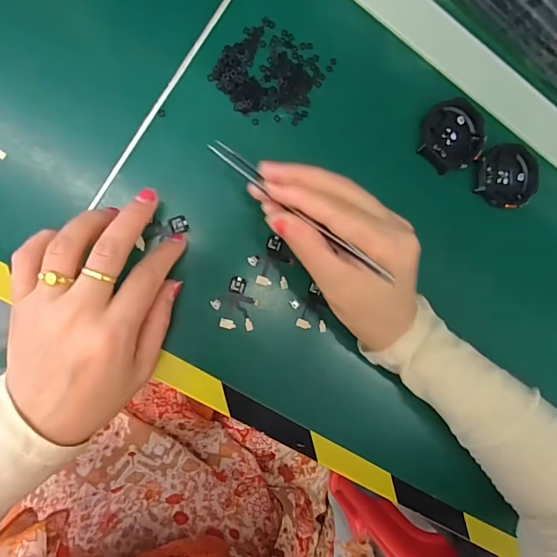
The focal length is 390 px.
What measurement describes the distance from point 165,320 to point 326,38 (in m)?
0.226

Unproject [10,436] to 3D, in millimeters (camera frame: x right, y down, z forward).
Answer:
(-141, 83, 204)

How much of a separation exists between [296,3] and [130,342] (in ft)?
0.834

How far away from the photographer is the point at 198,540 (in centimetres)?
30.1

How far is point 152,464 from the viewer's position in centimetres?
39.8

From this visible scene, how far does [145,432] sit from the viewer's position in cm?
42.0

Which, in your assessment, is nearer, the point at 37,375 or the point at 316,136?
the point at 37,375

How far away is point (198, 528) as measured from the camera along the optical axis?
35.3 centimetres

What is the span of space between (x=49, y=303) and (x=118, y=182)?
0.091 meters

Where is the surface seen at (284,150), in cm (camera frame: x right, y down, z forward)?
(0.4, -9.1, 27.7)

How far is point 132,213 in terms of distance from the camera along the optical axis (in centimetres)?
21.6

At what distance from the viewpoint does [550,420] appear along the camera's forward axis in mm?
260

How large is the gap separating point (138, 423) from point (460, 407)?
326mm

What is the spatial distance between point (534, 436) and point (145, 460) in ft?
1.150

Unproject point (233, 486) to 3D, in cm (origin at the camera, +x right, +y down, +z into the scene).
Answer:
(-4.7, 21.7, 40.4)

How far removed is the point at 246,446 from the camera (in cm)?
43.5

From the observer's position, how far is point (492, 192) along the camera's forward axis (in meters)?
0.307

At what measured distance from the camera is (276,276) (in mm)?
276

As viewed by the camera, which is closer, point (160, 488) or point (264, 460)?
point (160, 488)

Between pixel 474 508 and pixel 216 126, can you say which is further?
pixel 474 508

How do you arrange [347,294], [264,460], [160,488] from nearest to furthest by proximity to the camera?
[347,294] → [160,488] → [264,460]

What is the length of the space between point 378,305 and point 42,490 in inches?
15.51

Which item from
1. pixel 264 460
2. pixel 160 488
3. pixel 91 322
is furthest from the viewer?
pixel 264 460
